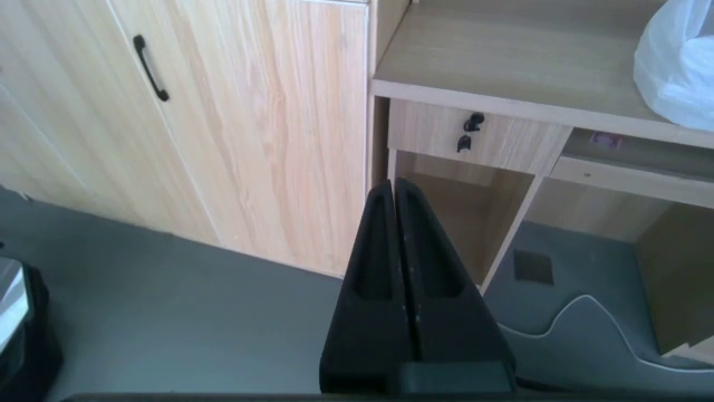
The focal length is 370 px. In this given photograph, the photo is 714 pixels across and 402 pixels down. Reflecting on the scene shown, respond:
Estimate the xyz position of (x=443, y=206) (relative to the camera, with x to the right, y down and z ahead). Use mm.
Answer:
(262, -8, 1123)

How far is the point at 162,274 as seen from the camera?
1013 millimetres

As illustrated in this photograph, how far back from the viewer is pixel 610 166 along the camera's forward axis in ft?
1.961

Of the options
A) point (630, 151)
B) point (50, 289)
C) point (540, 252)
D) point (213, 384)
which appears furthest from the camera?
point (540, 252)

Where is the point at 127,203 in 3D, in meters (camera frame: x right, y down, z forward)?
(-0.614, -0.014, 0.979)

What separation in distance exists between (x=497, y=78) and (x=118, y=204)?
979 mm

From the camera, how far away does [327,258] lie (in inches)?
37.41

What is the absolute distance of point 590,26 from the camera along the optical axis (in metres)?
0.694

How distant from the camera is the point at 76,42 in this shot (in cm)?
61.2

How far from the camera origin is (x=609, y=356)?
1025 mm

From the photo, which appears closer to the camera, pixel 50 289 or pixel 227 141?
pixel 227 141

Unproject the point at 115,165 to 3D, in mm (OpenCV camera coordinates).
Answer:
(-566, -101, 855)

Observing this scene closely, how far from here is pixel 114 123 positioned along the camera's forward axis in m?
0.741

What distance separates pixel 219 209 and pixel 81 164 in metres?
0.352

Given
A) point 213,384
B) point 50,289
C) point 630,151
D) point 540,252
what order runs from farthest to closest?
point 540,252 → point 50,289 → point 213,384 → point 630,151

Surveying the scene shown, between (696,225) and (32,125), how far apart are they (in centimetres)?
165.2

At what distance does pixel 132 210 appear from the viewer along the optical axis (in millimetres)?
1001

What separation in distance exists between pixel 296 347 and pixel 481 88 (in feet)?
2.345

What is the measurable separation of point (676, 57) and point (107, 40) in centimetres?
83.1

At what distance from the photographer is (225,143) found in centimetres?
71.0

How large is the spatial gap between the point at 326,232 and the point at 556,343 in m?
0.735

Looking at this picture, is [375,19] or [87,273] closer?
[375,19]

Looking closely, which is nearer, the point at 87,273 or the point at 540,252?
the point at 87,273
